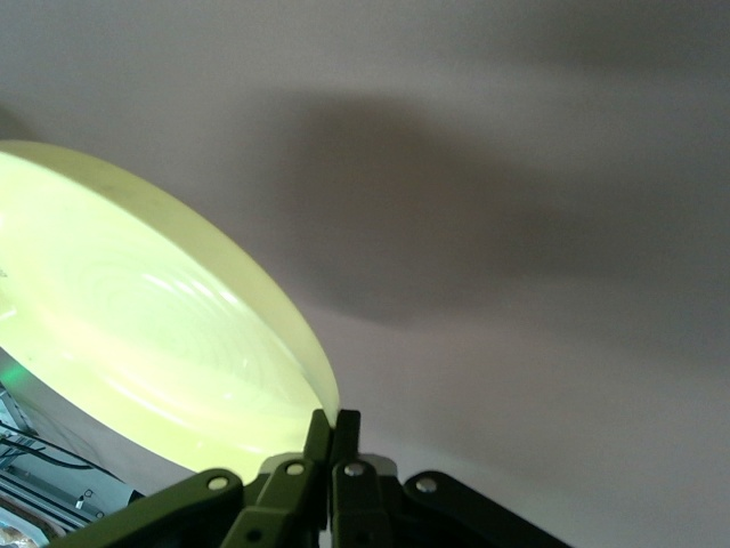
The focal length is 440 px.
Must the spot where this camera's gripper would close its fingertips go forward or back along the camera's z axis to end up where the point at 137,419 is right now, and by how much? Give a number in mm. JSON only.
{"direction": "forward", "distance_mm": 49}

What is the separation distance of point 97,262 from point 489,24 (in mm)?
224

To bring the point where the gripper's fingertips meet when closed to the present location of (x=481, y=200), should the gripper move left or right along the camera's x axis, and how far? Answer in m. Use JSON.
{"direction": "right", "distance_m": 0.086}

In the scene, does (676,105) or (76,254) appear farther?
(676,105)

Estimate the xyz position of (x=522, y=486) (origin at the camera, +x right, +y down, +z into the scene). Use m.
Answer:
(0.155, 0.211, 0.438)

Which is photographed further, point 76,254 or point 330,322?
point 330,322

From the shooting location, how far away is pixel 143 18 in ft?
1.03

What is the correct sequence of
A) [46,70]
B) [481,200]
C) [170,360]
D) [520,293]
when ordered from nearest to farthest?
[170,360], [481,200], [520,293], [46,70]

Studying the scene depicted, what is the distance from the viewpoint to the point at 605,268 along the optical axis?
0.28m

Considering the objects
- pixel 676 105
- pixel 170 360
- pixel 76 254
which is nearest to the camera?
pixel 76 254

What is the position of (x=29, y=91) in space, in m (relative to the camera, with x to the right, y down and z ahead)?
(-0.308, -0.167, 0.398)

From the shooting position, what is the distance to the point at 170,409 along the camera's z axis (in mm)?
219

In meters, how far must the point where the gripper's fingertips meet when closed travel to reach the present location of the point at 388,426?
0.32

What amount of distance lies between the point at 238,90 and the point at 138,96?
10.0cm

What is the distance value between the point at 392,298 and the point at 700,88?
0.24 metres

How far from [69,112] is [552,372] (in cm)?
47.2

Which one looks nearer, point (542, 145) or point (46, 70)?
point (542, 145)

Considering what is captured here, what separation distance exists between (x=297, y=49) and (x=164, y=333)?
20.0 cm

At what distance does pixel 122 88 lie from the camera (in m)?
0.35

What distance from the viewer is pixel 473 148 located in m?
0.28

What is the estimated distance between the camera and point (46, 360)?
0.669 ft

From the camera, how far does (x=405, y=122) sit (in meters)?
0.28

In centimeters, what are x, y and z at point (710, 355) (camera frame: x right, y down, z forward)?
(22.7, 5.3, 29.0)

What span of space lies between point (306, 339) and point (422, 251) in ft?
0.68

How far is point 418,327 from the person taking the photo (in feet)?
1.23

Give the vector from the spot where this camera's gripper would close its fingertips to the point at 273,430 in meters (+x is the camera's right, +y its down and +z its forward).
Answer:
(-0.032, 0.011, 0.037)

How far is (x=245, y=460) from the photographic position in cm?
21.0
